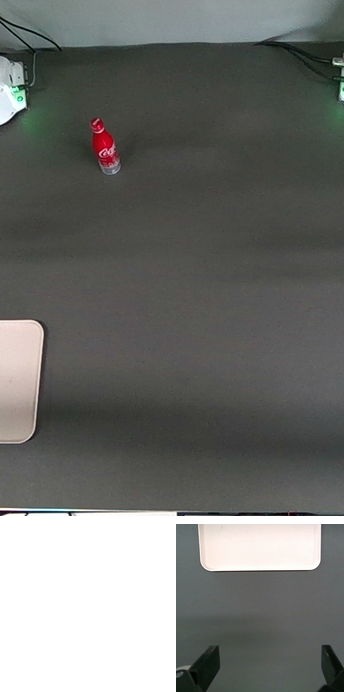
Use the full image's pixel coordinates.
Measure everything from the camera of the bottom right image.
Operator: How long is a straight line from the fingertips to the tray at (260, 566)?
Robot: I'd put it at 41.3 centimetres.
